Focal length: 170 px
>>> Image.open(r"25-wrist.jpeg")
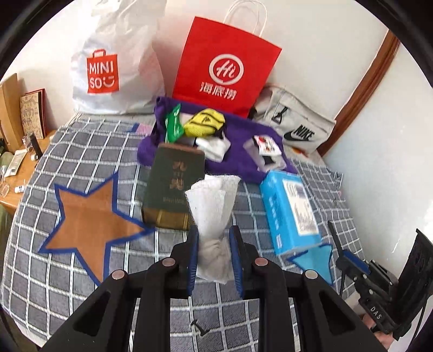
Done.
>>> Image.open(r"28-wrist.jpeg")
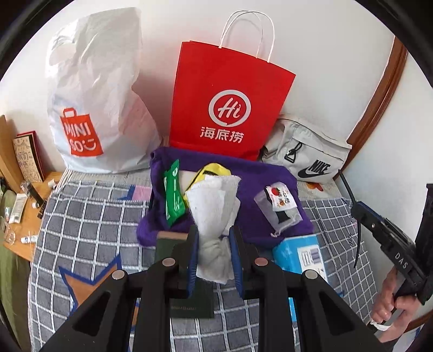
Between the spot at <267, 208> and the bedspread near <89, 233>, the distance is 0.364m.
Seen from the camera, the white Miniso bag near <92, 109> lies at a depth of 0.174m.
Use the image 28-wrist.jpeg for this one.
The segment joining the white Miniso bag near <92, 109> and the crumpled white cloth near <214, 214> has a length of 0.229m.
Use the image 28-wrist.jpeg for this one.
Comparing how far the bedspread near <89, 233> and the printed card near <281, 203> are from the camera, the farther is the printed card.
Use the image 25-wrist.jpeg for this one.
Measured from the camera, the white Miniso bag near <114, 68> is 0.216m away.
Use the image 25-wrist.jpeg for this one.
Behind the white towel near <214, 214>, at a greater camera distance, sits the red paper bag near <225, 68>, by 0.207m.
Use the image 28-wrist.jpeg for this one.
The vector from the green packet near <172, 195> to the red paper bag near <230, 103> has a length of 0.207m.
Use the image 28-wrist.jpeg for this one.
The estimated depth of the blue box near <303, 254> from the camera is 0.250m.
